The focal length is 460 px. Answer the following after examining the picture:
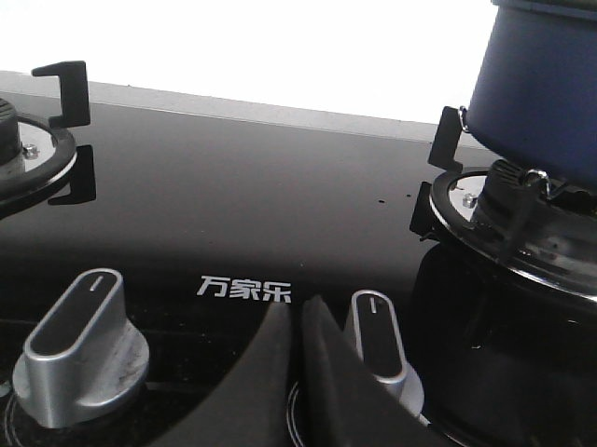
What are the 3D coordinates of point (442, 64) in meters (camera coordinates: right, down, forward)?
(0.166, -0.163, 0.537)

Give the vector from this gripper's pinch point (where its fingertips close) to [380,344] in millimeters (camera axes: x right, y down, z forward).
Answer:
(26, 12, 32)

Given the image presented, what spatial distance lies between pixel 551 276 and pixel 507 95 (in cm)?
10.8

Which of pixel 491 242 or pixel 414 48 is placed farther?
pixel 414 48

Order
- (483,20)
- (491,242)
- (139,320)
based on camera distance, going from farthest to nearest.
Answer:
(483,20) → (491,242) → (139,320)

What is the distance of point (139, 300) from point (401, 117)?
0.43 m

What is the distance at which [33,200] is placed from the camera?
290mm

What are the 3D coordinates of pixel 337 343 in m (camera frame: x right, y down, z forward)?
(0.008, 0.027, 0.091)

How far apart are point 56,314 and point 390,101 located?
476 mm

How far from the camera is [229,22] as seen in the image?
1.683ft

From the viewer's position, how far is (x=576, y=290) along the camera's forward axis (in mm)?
261

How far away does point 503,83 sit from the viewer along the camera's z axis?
0.28 meters

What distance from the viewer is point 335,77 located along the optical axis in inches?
21.35

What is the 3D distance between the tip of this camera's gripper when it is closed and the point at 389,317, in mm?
55

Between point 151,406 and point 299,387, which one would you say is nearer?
point 299,387

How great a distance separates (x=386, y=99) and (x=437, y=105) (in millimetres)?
63

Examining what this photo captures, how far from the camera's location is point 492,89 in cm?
28.9

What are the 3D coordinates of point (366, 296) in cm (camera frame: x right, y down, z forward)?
(2.5, 3.4, 17.1)

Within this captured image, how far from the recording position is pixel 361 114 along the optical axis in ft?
1.84

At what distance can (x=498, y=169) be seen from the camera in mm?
328

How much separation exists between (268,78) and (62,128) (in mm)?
250

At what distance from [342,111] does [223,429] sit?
52.1 centimetres

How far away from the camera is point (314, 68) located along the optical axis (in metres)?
0.54

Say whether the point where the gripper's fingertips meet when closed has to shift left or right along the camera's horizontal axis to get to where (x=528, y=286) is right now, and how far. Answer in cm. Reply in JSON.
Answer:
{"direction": "right", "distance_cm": 13.3}

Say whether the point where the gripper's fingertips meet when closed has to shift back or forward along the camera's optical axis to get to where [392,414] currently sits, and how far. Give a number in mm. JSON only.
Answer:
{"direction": "back", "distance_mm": 47}

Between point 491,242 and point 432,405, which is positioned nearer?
point 432,405

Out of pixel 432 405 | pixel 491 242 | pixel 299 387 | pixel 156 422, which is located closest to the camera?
pixel 299 387
